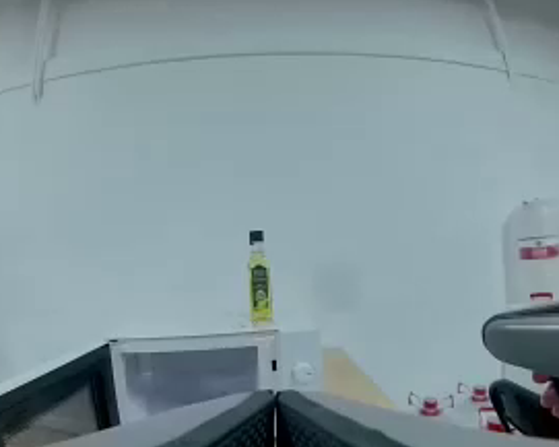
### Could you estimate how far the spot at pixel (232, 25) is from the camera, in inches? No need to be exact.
approx. 56 inches

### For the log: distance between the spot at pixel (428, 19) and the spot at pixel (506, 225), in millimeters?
approx. 1239 millimeters

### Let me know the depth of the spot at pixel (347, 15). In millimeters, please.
approx. 1498 millimeters

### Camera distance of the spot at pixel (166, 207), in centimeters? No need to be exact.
approx. 127 centimeters

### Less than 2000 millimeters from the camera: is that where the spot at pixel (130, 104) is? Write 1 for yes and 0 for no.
1

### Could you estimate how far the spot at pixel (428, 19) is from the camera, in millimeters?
approx. 1555 millimeters

